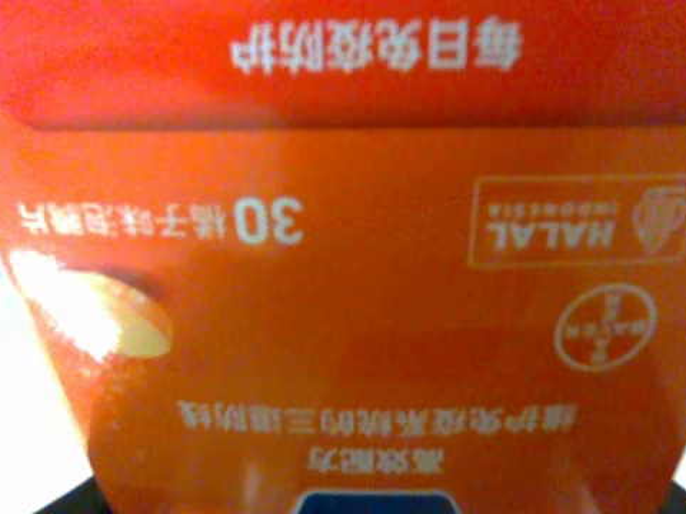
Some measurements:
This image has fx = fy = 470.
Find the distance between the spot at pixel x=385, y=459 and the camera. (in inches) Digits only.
2

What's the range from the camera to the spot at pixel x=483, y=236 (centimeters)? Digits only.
4

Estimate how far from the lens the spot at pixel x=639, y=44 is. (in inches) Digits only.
1

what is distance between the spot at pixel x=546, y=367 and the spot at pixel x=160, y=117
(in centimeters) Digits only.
4

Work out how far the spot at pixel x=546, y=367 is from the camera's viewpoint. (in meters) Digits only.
0.04

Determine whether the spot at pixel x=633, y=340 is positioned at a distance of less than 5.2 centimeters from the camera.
Yes

